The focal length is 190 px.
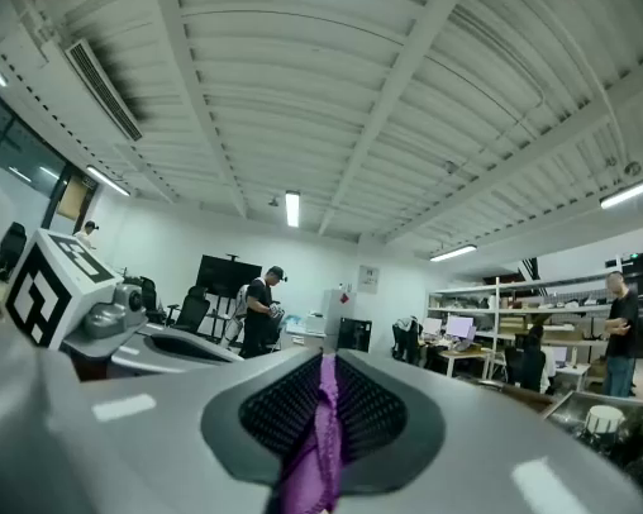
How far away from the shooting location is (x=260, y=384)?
0.222ft

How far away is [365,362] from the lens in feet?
0.296

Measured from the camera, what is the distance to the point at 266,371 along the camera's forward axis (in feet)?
0.256

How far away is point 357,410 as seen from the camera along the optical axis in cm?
8.6

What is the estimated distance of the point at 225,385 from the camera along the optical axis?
0.062 m
